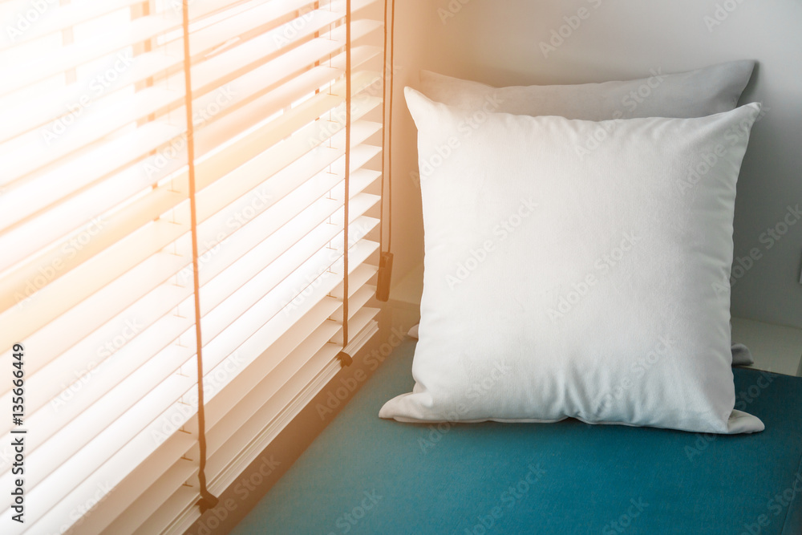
How far apart are pixel column 788, row 423 and the white square pillow @ column 575, row 271 in real space, point to point? Answer in metres. Reply in plain English.
Going straight from pixel column 788, row 423 to the white square pillow @ column 575, row 271 covers 0.38 meters.
How much distance separates the camera from the white square pillow @ column 575, row 271? Answer in metres. Reply in plain English.
The camera's distance to the white square pillow @ column 575, row 271 comes out to 1.51 meters.
Pixel column 33, row 391 and pixel column 435, row 368: which one is nearer to the camera? Reply in plain English.
Comparing how far pixel column 33, row 391 and pixel column 435, row 368 are from the camera, the nearer is pixel column 33, row 391.
Let me know the depth of pixel column 533, row 256. Answer in metres. Reply in plain English.
Seen from the camera, pixel column 533, row 256 lies at a depth of 1.52 meters.
